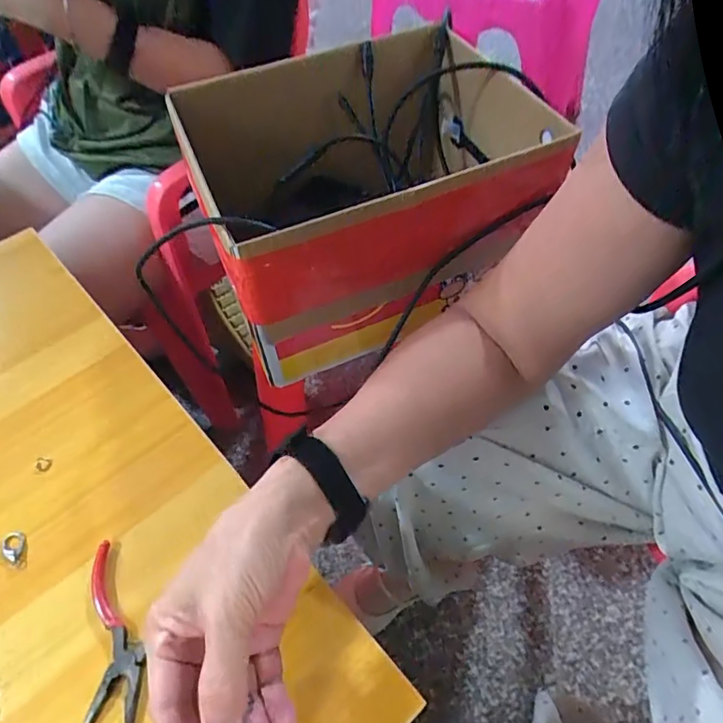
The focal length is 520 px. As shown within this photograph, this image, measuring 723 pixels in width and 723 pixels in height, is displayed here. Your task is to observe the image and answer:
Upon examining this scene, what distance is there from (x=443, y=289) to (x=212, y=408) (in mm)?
664

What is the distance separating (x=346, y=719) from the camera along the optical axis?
304mm

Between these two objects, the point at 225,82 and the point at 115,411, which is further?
the point at 225,82

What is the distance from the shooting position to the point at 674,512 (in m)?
0.45

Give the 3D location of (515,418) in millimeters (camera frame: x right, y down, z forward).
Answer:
(127, 47, 426)

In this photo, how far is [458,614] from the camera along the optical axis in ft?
2.59

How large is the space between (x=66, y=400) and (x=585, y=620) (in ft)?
2.52

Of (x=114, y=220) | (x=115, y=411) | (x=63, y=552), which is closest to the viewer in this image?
(x=63, y=552)

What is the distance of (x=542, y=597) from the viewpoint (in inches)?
31.47

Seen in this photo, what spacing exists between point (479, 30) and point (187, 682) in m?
1.18

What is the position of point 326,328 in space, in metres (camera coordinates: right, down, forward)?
(-0.030, -0.029, 0.451)

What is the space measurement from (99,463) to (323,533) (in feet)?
0.70

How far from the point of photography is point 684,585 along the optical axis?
48.1cm

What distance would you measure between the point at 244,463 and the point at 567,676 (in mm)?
617

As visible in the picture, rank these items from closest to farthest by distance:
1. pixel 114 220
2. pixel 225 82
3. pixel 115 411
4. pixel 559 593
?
pixel 115 411 → pixel 225 82 → pixel 114 220 → pixel 559 593

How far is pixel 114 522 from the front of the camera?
1.239ft

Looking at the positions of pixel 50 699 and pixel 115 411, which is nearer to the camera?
pixel 50 699

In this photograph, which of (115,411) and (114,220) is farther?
(114,220)

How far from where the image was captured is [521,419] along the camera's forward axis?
42.8cm

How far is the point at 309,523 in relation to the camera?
0.962 ft

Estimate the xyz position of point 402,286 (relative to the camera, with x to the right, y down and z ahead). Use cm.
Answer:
(3.6, -6.4, 44.6)

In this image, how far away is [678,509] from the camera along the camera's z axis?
17.41 inches

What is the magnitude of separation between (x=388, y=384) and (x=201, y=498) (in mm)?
166
